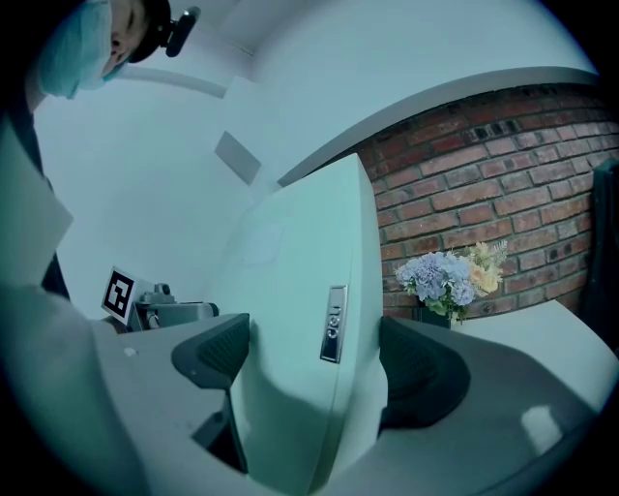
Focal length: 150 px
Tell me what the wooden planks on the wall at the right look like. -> That wall is brick, not wooden planks.
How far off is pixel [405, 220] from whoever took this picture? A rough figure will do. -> ~0.42 metres.
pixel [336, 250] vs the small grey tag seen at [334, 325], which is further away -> Pixel [336, 250].
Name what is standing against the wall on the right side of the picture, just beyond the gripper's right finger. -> It is a bunch of flowers in a dark vase.
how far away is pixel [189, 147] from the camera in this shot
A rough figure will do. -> ~0.44 metres.
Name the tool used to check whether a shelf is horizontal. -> A spirit level.
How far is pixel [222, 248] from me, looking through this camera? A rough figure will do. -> ~0.51 metres.
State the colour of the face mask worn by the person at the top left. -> The face mask is light blue-green.
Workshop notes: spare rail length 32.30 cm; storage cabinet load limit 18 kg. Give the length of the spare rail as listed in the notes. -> The spare rail is 32.30 cm long.
